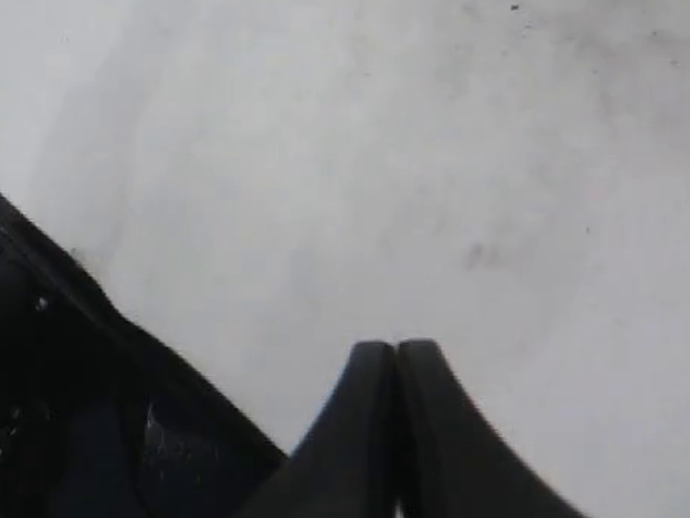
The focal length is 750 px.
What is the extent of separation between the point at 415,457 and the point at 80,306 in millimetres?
378

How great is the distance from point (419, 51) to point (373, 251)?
0.263ft

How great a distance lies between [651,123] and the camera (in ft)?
0.73

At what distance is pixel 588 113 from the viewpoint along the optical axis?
23.5 centimetres

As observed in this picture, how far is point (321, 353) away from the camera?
0.32 meters

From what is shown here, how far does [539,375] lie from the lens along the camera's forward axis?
251 mm

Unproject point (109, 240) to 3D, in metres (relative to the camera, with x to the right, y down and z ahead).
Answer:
(-0.130, -0.011, 0.425)

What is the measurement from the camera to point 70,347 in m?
0.44

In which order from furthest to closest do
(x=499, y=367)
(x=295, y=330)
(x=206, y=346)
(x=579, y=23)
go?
(x=206, y=346), (x=295, y=330), (x=499, y=367), (x=579, y=23)

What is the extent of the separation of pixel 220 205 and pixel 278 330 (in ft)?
0.22

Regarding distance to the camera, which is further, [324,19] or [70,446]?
[70,446]

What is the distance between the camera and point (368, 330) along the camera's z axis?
301mm

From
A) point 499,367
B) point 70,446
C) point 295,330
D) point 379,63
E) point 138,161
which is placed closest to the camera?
point 499,367

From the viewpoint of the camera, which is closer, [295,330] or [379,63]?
[379,63]

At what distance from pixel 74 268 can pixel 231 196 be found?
145mm

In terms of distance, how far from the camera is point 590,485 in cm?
24.2

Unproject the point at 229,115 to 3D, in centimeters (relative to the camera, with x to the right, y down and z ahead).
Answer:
(-5.4, -6.8, 35.2)

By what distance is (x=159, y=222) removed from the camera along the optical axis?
15.44 inches

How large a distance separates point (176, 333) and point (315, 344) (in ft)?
0.32

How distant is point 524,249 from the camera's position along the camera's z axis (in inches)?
9.95

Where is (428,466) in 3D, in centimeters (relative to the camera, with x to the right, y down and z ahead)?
(0.9, 2.2, 8.4)

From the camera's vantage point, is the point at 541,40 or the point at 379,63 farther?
the point at 379,63

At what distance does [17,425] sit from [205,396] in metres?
0.17
